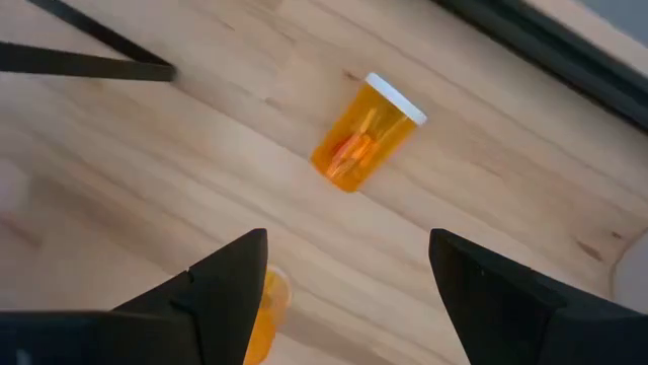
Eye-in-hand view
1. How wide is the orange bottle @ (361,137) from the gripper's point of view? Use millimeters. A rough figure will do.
approx. 44 millimeters
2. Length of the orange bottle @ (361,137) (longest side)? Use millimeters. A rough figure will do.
approx. 75 millimeters
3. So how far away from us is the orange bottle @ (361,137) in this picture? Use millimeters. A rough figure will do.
approx. 226 millimeters
